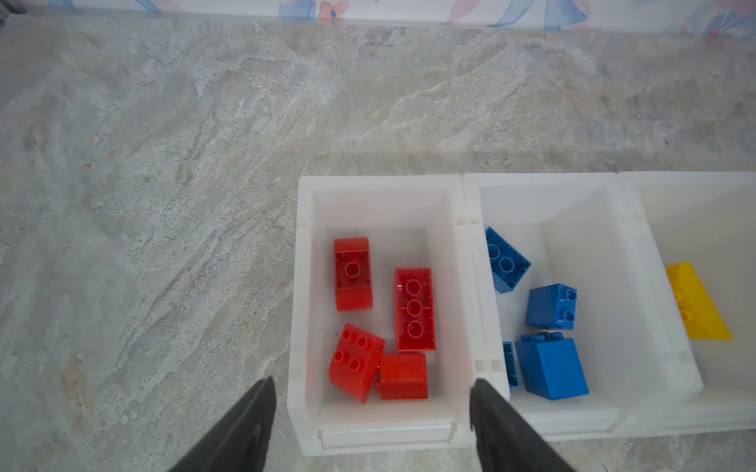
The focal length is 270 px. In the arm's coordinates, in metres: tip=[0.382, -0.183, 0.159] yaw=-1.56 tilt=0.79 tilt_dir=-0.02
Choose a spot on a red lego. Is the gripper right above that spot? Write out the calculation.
Red lego: at (355, 362)
Where the gripper would land: (365, 364)
Offset right in the image ~ -0.007 m
Offset up in the image ~ 0.000 m
Image right, in the arm's axes = (cos(yaw), sin(yaw)) = (cos(-1.56), sin(-1.56)) = (0.011, -1.000)
Image up, in the arm's axes = (-sin(yaw), cos(yaw)) = (1.000, 0.011)
Move = offset right * image right + offset up * image up = -0.007 * (0.011, -1.000) + 0.000 * (1.000, 0.011) = (0.000, 0.007) m
New position = tip + move = (0.382, -0.183) + (0.000, 0.007) = (0.382, -0.176) m
Length of the move = sqrt(0.000**2 + 0.007**2) = 0.007 m
Lined up (within 0.02 m)? 0.007 < 0.02, so yes
